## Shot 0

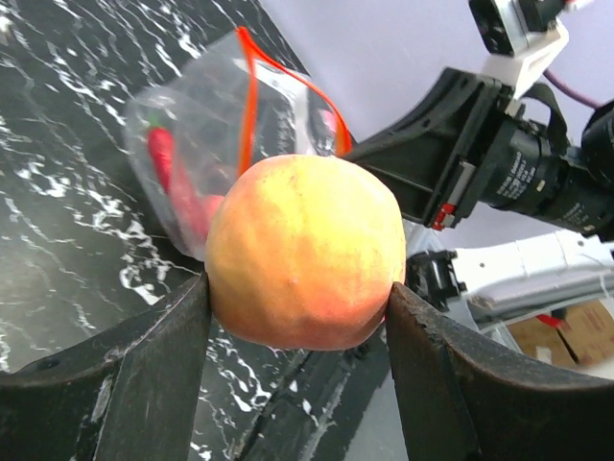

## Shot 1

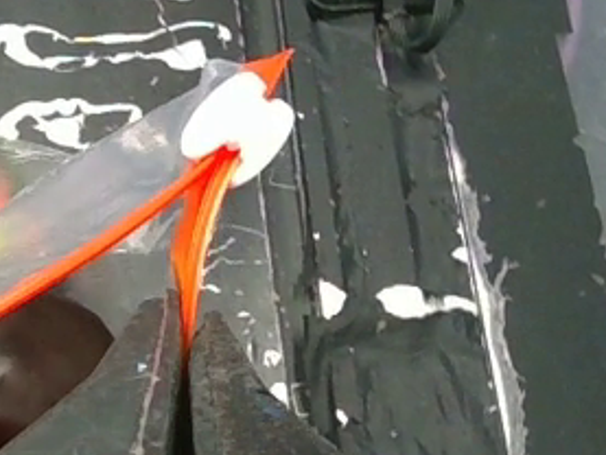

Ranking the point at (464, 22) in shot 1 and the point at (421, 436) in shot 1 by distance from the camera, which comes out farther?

The point at (464, 22) in shot 1.

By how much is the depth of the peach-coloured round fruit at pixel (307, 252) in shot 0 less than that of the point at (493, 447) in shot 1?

23.7 cm.

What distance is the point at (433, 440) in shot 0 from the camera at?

8.9 cm.

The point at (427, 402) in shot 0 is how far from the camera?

9.4 cm.

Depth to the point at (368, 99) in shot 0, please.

80.4 cm.

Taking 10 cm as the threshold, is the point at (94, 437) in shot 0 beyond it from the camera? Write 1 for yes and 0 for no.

0

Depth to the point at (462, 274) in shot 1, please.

38.2 cm.

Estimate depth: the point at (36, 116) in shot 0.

40.6 cm.

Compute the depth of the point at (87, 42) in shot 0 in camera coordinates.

47.7 cm.

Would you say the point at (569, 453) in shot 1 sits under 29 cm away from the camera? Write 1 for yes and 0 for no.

0

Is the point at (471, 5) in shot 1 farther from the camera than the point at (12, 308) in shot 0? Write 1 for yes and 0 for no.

1

